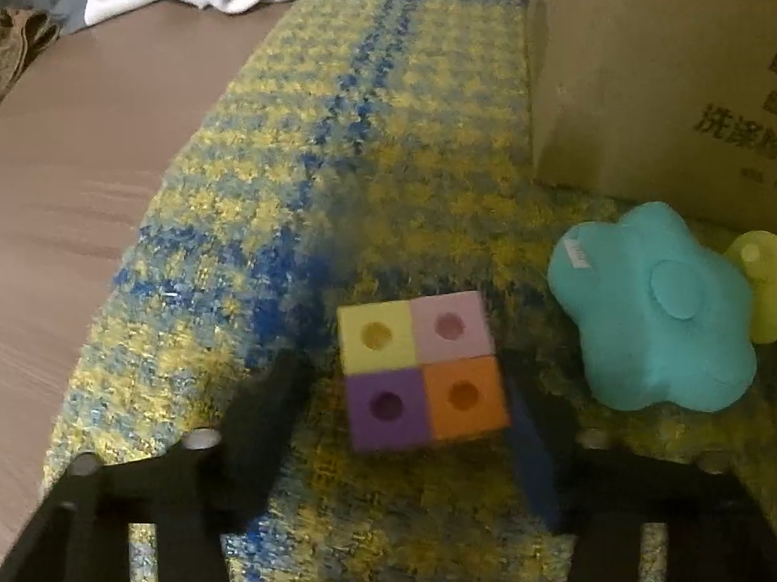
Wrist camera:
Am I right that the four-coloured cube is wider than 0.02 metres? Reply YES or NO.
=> YES
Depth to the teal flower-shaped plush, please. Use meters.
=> 0.109 metres.
